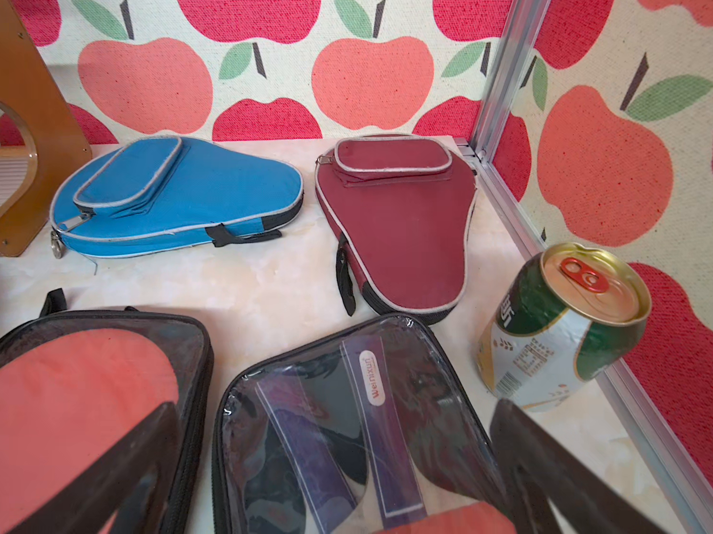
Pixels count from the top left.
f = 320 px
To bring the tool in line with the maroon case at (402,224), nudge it right.
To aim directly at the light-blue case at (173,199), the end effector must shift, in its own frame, down.
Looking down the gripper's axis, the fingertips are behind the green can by 7.4 centimetres.
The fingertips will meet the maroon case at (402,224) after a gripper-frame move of 7.0 centimetres to the right, 4.7 centimetres down and 23.9 centimetres forward.
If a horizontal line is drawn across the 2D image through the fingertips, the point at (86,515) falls below it.
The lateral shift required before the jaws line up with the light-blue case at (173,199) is 17.6 centimetres to the left.
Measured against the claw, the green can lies right.
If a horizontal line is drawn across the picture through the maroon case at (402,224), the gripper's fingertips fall below it.
